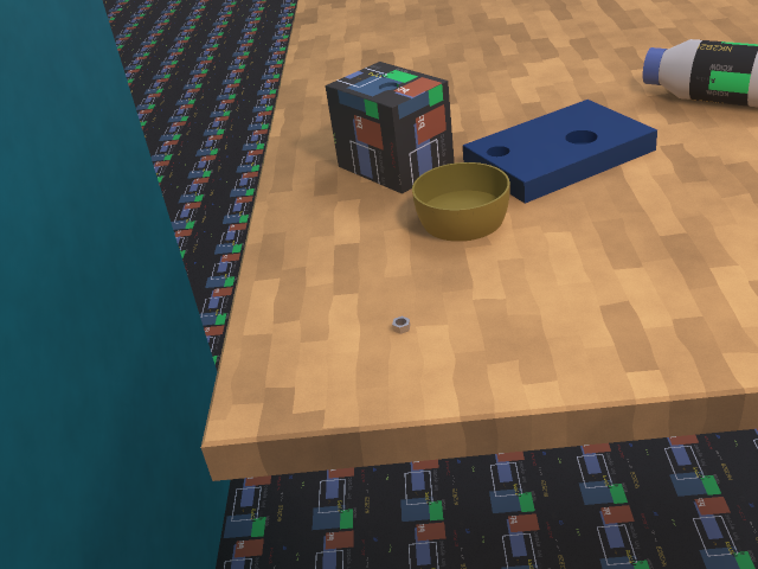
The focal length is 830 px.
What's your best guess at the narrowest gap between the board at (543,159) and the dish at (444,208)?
1.3 cm
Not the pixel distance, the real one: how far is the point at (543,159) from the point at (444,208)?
8.4 cm
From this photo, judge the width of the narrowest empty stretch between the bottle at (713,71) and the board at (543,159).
5.7 cm
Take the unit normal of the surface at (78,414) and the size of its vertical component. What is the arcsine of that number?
0 degrees
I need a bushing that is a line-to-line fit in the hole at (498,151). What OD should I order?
1.8 cm
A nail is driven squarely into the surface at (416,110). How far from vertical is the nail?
90 degrees
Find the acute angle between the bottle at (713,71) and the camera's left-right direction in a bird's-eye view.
32 degrees
